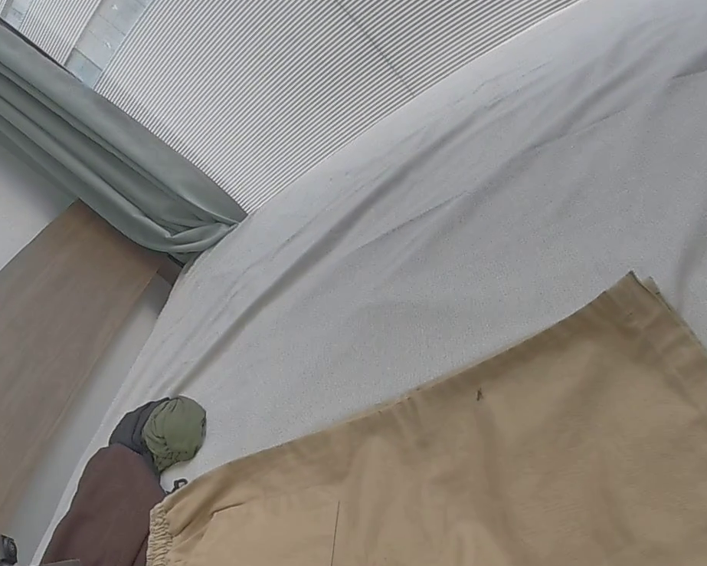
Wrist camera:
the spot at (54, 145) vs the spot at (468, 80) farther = spot at (54, 145)
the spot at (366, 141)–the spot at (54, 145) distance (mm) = 976
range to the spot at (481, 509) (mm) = 221
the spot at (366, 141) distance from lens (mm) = 1050
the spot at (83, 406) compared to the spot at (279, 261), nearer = spot at (279, 261)
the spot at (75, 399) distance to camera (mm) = 891
